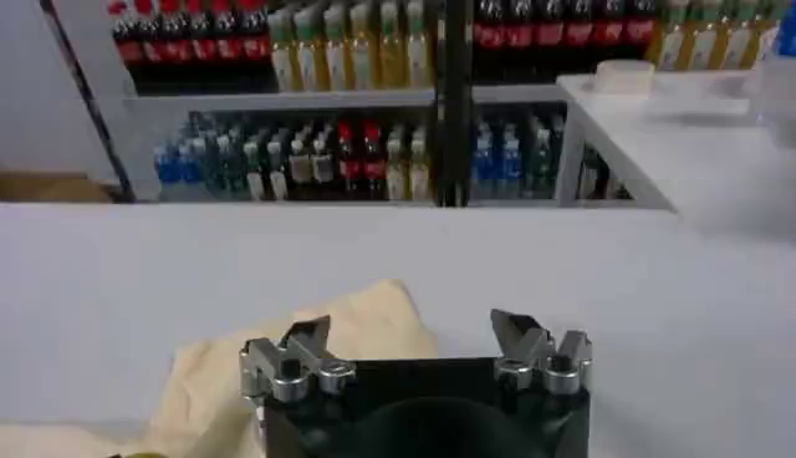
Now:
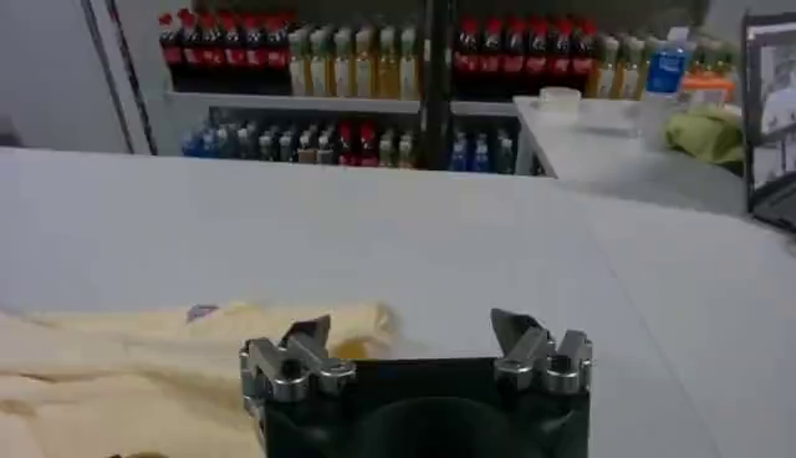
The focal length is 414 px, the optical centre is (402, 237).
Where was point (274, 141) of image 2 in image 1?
[261, 148]
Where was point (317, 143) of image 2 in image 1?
[313, 148]
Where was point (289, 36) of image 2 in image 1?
[268, 19]
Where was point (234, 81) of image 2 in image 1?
[207, 79]
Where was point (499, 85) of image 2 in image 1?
[532, 62]
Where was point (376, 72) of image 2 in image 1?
[377, 57]
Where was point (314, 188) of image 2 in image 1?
[280, 255]
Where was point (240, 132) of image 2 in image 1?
[221, 140]
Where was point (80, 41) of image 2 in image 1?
[42, 44]
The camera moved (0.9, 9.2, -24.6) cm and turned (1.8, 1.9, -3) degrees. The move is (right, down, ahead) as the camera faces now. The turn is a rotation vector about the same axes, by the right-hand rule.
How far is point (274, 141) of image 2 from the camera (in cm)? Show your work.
Match in image 1: (261, 148)
Lens distortion: small
Without the rotation = (261, 148) rotated by (-1.8, -1.9, 3) degrees = (251, 153)
Parallax in x = 251 - 274 = -23 px
Pixels from centre = 251 - 402 = -151 px
Depth = (focal length * move right - pixels from centre * move ahead) / parallax = (414 * 0.9 - (-151) * (-24.6)) / (-23) = (372.6 - 3714.6) / (-23) = -3342 / (-23) = 145.3 cm
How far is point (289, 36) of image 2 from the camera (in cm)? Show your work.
Match in image 1: (268, 19)
Lens distortion: small
Without the rotation = (268, 19) rotated by (-1.8, -1.9, 3) degrees = (266, 26)
Parallax in x = 266 - 289 = -23 px
Pixels from centre = 266 - 402 = -136 px
Depth = (focal length * move right - pixels from centre * move ahead) / parallax = (414 * 0.9 - (-136) * (-24.6)) / (-23) = (372.6 - 3345.6) / (-23) = -2973 / (-23) = 129.3 cm
